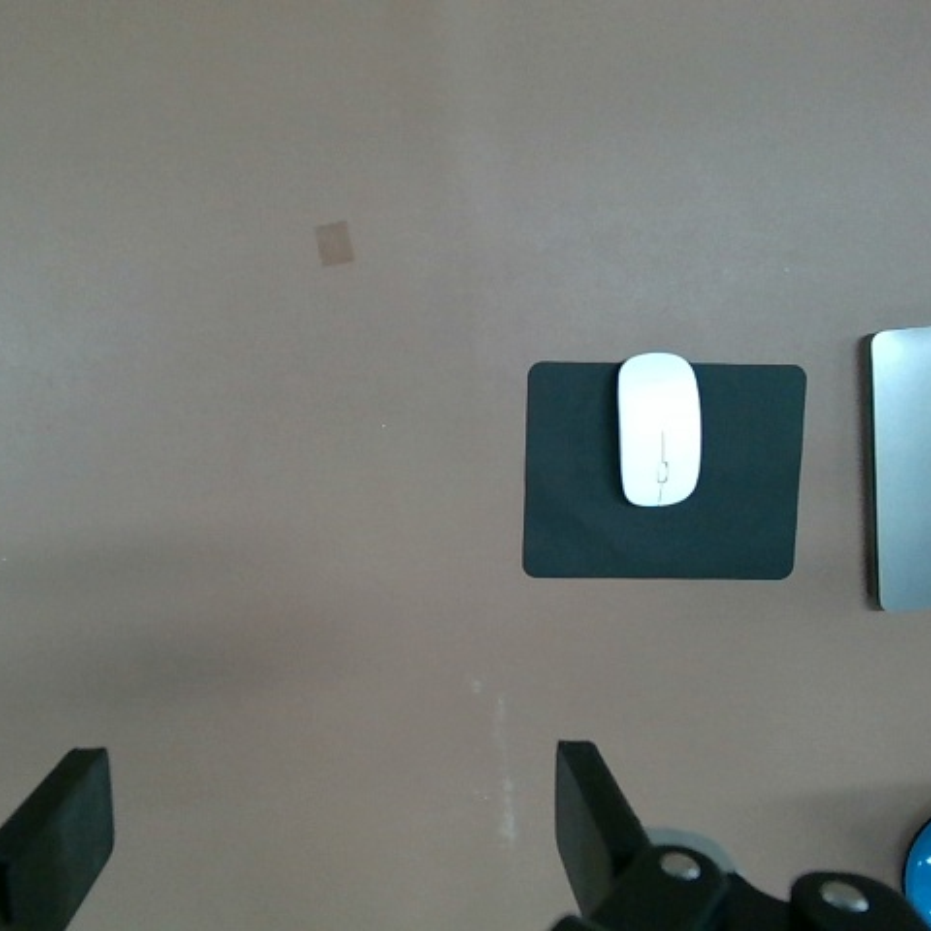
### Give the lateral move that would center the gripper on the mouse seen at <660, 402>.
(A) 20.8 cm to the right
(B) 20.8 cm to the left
A

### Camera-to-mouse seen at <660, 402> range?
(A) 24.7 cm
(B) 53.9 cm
B

